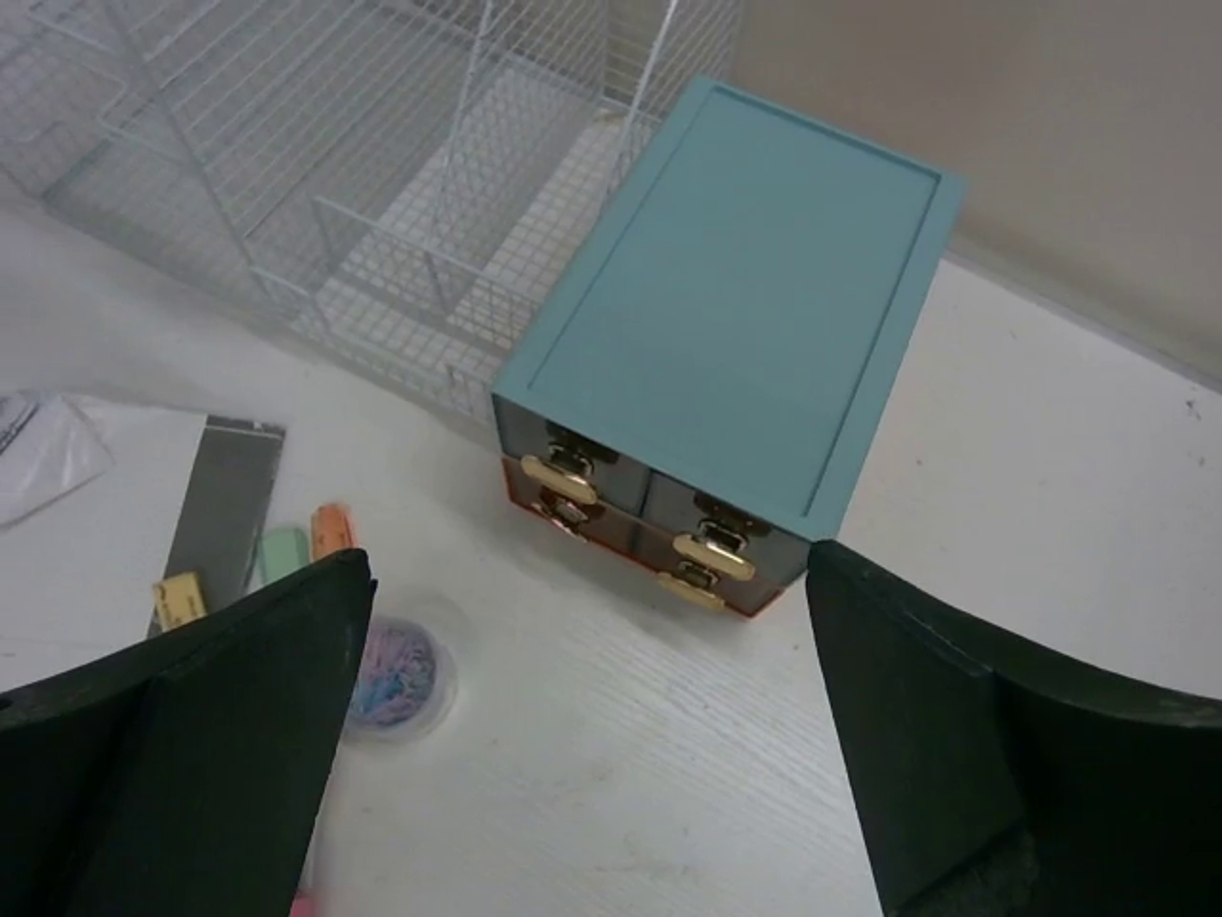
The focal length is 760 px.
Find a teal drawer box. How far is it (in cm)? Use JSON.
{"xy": [736, 287], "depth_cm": 36.7}
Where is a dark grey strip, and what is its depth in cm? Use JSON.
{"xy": [220, 505], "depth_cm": 45.7}
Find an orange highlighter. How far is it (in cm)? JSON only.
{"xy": [335, 526], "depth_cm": 44.7}
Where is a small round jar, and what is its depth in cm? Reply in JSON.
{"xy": [398, 677], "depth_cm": 38.2}
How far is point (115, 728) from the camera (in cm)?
7.4
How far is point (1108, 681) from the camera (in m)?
0.080
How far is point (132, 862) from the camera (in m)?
0.076
